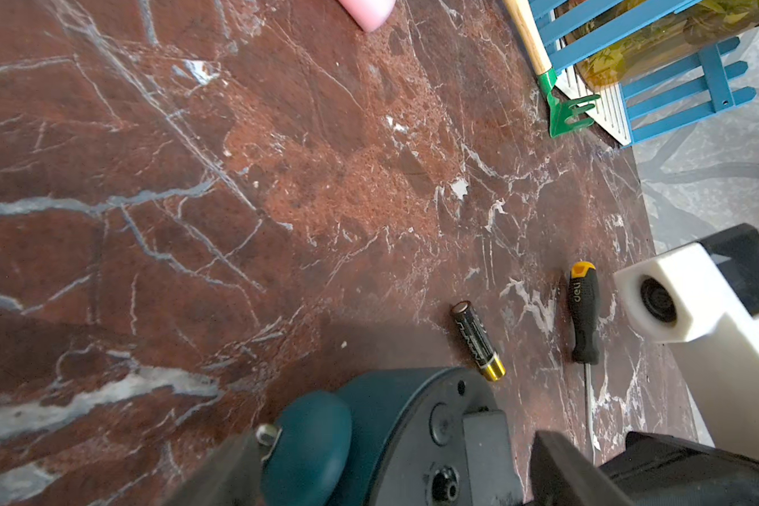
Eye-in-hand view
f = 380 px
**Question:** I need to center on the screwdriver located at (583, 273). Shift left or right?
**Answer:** right

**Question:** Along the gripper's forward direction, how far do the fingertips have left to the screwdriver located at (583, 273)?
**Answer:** 23.7 centimeters

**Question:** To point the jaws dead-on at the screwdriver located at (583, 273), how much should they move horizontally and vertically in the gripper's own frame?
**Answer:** right: 17.5 centimeters, down: 9.8 centimeters

